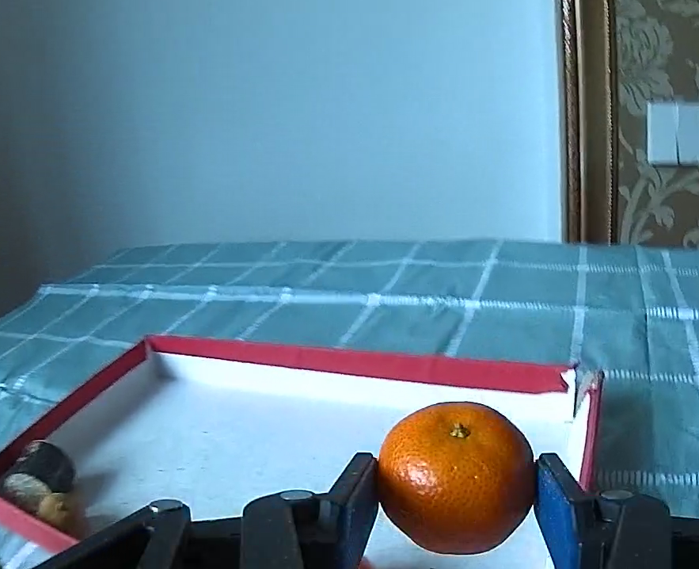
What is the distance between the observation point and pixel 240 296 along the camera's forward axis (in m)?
0.58

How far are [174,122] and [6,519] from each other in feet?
2.44

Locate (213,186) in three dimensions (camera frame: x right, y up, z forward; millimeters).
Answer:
(-222, 157, 932)

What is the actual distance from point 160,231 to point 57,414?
65.5 cm

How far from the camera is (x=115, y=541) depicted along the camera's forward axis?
0.262ft

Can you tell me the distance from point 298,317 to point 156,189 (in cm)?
54.4

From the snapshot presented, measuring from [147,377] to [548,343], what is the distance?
0.30 meters

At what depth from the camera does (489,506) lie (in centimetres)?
11.6

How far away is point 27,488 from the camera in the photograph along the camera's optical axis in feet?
0.91

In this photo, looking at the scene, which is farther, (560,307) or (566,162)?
(566,162)

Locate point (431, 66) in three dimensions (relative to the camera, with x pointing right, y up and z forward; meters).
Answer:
(0.110, 0.320, 0.825)

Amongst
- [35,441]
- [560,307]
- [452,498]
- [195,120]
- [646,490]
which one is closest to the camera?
[452,498]

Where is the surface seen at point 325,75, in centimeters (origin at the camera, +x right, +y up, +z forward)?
(-4.3, 31.1, 85.1)

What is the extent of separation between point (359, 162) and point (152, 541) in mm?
840

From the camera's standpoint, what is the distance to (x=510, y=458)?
12.1 cm

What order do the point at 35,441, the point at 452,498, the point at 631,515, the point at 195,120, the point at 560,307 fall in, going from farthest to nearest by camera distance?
the point at 195,120 → the point at 560,307 → the point at 35,441 → the point at 452,498 → the point at 631,515

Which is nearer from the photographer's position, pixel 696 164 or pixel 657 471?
pixel 657 471

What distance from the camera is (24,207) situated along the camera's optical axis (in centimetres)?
98.3

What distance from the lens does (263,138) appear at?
2.941 ft

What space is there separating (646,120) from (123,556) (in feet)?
2.75

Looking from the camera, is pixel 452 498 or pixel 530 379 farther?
pixel 530 379

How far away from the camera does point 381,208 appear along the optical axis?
0.91m

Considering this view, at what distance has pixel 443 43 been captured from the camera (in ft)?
2.66
